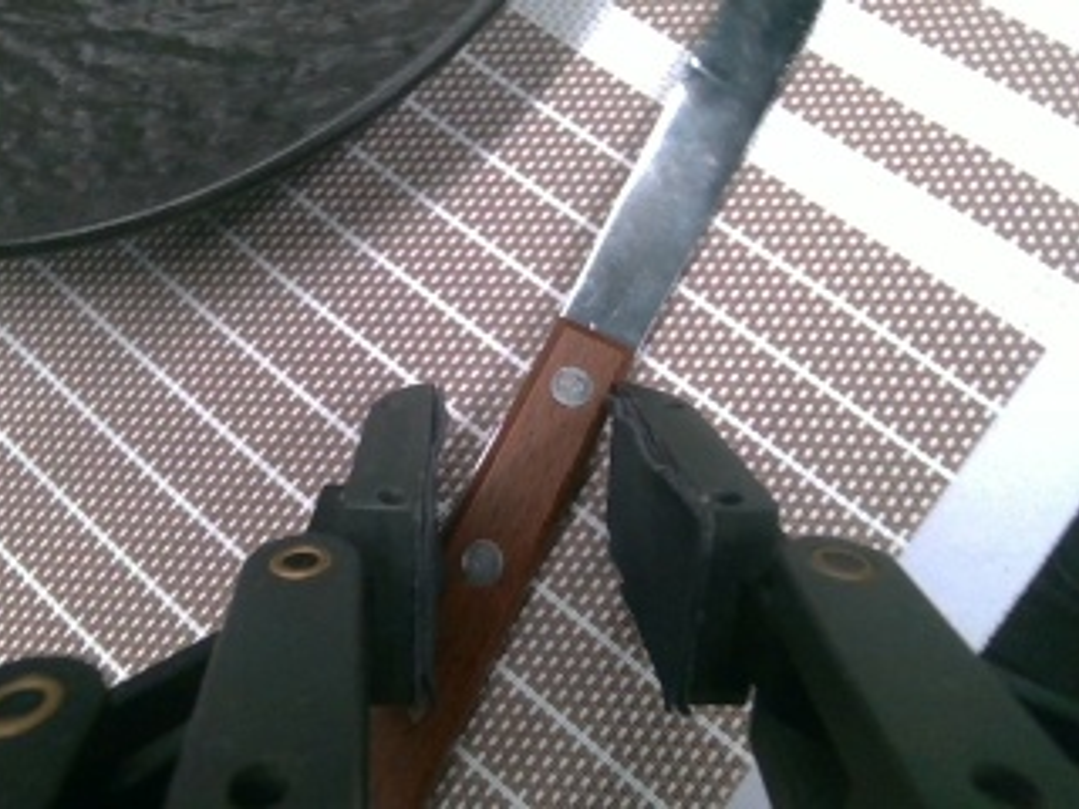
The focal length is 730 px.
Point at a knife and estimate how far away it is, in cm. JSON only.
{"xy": [524, 483], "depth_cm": 9.4}
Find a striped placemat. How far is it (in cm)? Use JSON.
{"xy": [45, 429], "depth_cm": 12.5}
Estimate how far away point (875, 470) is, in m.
0.11
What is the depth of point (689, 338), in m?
0.12
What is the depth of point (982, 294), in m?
0.11
